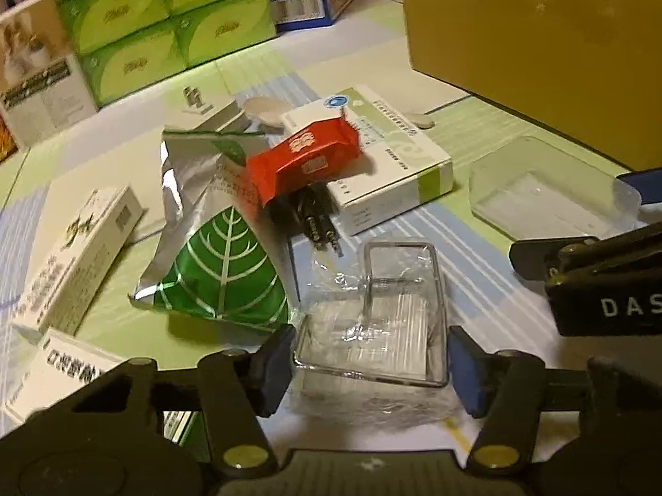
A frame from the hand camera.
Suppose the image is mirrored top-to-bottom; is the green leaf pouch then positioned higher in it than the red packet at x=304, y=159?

yes

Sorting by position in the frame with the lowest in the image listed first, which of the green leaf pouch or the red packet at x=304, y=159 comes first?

the green leaf pouch

